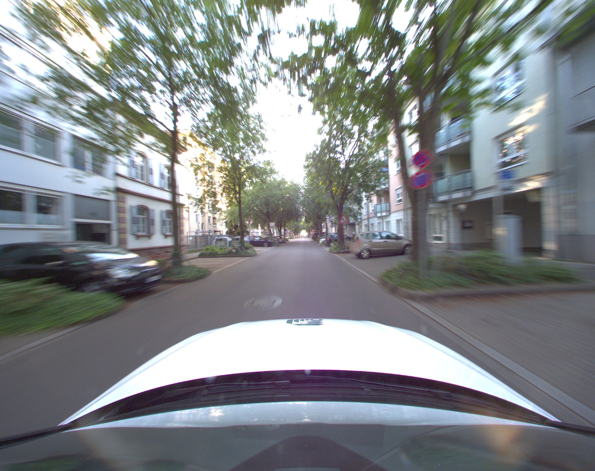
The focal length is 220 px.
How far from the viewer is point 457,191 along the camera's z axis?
12.2 meters

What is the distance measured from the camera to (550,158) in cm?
785

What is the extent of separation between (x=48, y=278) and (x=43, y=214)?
351 inches

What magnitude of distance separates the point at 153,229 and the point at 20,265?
11081 millimetres

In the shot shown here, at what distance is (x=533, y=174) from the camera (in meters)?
8.64

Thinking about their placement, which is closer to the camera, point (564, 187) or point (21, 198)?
point (564, 187)

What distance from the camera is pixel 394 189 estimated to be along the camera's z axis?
71.8 ft

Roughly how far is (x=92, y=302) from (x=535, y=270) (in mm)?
10169

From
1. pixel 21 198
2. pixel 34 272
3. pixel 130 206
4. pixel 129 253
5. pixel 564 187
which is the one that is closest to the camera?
pixel 34 272

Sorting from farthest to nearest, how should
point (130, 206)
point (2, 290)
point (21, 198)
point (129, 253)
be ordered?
point (130, 206) → point (21, 198) → point (129, 253) → point (2, 290)

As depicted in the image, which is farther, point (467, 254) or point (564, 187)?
point (564, 187)

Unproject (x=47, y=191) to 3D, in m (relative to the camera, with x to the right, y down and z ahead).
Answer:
(-10.95, -1.82, 9.58)

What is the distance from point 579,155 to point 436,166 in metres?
6.03

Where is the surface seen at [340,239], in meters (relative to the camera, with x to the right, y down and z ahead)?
(3.12, 0.40, 18.10)

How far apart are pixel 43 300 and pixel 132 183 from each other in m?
12.3

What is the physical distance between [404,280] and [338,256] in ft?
33.8

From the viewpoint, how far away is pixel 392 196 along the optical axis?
22.4m

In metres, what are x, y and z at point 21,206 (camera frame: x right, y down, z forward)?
(-13.02, -1.27, 10.34)

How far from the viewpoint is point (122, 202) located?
524 inches

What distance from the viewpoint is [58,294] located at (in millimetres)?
4603

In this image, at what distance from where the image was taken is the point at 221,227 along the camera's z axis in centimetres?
5199

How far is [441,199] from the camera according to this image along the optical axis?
43.2 ft

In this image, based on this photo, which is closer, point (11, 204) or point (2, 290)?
point (2, 290)
